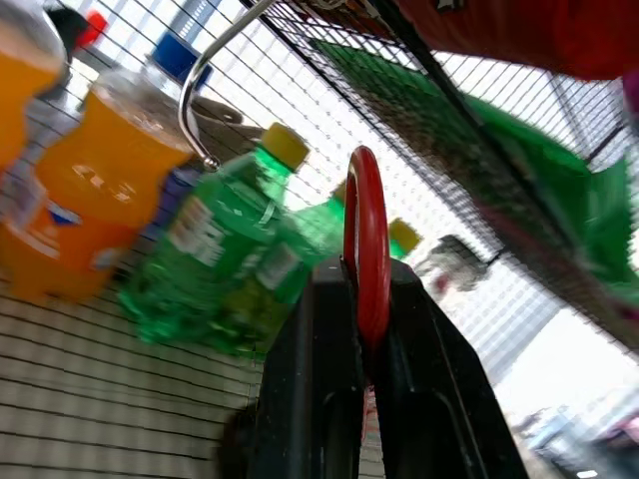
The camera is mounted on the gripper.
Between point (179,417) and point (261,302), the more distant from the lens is point (261,302).
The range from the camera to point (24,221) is 22.1 centimeters.
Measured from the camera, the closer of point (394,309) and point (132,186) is point (394,309).
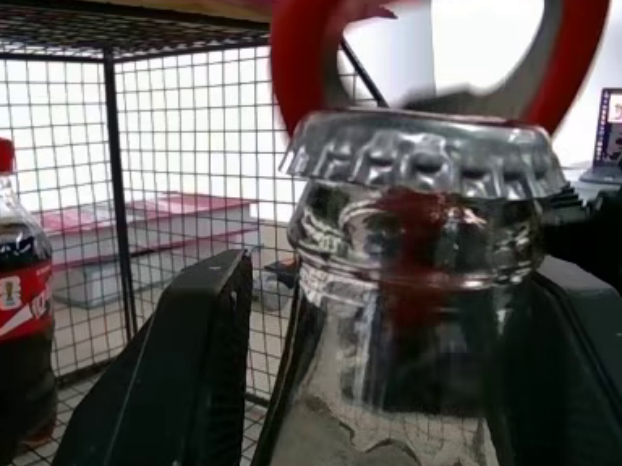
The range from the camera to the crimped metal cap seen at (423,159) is 7.0 centimeters.
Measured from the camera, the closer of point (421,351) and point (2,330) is point (421,351).
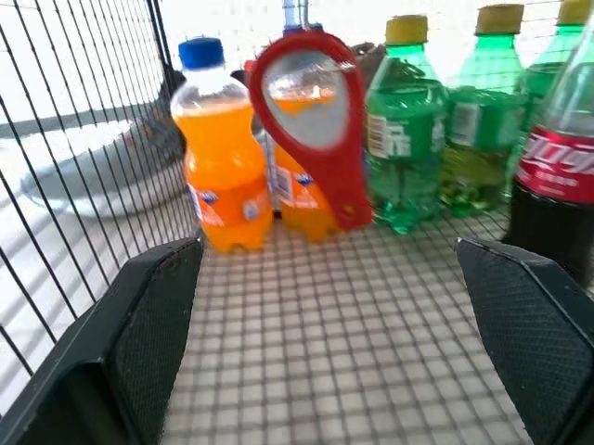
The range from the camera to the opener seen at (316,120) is 26.7 centimeters.
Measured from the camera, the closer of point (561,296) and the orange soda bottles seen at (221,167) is point (561,296).
